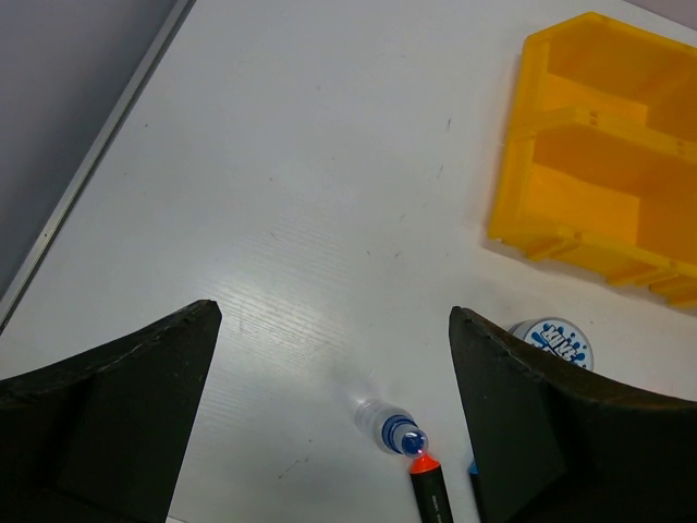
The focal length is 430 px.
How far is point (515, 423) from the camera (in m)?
0.091
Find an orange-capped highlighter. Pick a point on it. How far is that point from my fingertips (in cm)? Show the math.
Where the fingertips would meet: at (331, 313), depth ~ 14.9 cm
Orange-capped highlighter: at (425, 471), depth ~ 35.5 cm
Forward = object depth - fingertip depth = 35.5 - 14.9 = 20.6 cm
Right of the fingertips ~ 7.0 cm
Down from the fingertips ~ 15.5 cm
Straight-line distance = sqrt(forward**2 + right**2 + down**2) = sqrt(20.6**2 + 7.0**2 + 15.5**2) = 26.7 cm
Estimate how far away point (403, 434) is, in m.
0.255
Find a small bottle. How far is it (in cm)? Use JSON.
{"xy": [388, 424], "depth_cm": 27.5}
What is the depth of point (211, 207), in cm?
39.8
